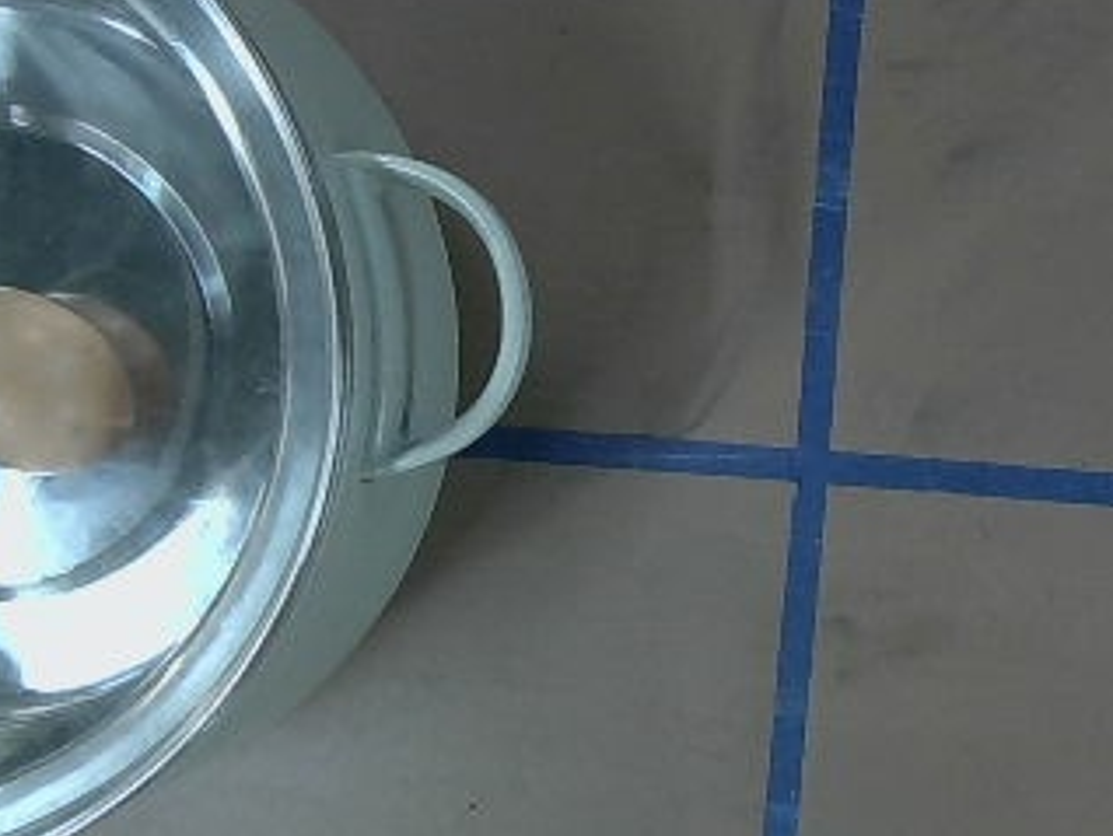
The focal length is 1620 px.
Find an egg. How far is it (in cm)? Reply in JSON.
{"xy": [1, 365], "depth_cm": 39.6}
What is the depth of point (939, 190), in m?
0.477
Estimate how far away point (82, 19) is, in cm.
37.7
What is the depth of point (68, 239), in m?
0.414
